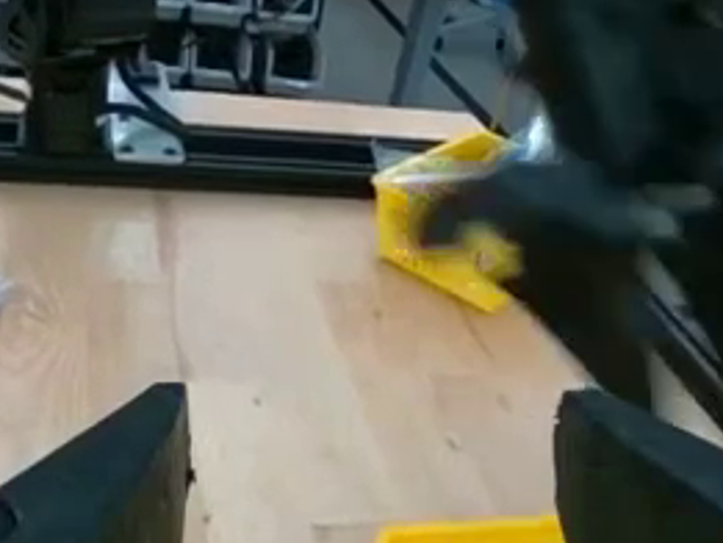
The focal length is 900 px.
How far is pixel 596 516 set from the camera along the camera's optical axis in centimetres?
9.5

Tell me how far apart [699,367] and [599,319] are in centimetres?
29.2

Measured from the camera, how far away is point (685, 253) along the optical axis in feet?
1.074

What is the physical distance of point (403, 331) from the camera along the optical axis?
1.784 ft

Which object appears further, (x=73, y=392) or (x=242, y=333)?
(x=242, y=333)

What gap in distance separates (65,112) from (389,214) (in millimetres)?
229

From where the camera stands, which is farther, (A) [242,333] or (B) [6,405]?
(A) [242,333]

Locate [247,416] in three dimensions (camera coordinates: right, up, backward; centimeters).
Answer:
(-5.9, -7.4, -45.0)

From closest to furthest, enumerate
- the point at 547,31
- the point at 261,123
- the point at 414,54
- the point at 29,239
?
the point at 547,31 → the point at 29,239 → the point at 261,123 → the point at 414,54

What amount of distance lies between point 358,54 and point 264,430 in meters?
3.154

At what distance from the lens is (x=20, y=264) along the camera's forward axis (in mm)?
519

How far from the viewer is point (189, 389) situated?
459mm

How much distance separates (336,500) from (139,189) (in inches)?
11.97

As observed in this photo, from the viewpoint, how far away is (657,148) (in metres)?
0.299

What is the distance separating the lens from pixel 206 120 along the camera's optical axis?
2.410ft

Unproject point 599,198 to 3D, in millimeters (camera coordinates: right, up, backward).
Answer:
(73, 23, -285)

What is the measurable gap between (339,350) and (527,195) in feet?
0.871

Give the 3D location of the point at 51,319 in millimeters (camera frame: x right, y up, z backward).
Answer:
(-173, -27, -482)

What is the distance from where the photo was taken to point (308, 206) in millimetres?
653

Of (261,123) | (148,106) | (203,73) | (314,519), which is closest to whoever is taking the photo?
(314,519)

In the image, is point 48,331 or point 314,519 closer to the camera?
point 314,519

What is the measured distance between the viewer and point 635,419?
0.317ft

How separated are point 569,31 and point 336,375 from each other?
0.250 m
